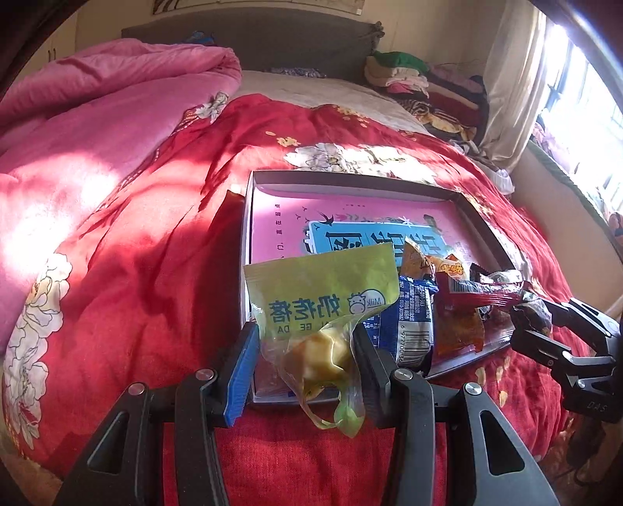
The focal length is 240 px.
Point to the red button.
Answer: Not in the image.
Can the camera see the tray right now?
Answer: Yes.
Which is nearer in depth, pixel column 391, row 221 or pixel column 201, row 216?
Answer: Pixel column 201, row 216.
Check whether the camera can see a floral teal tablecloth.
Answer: No.
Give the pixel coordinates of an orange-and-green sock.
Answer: No orange-and-green sock visible.
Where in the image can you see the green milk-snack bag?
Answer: column 323, row 296
